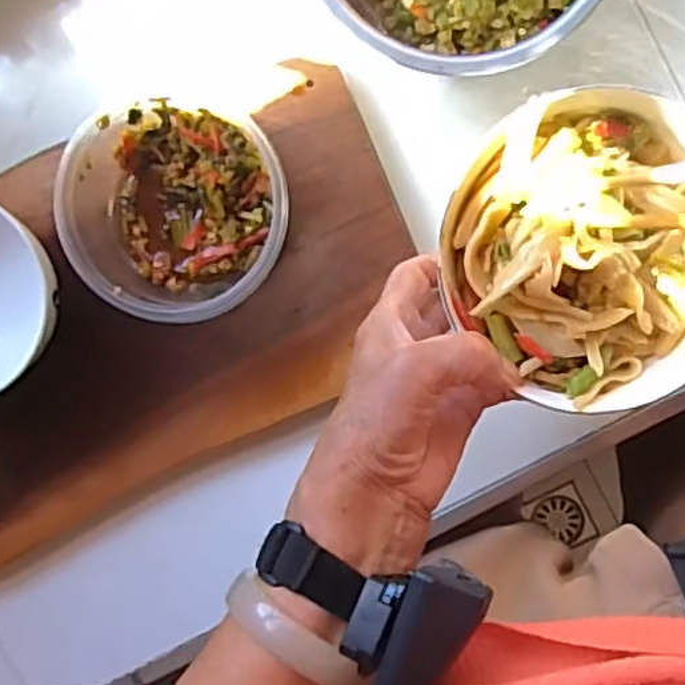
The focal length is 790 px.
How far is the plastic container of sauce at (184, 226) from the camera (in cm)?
48.3
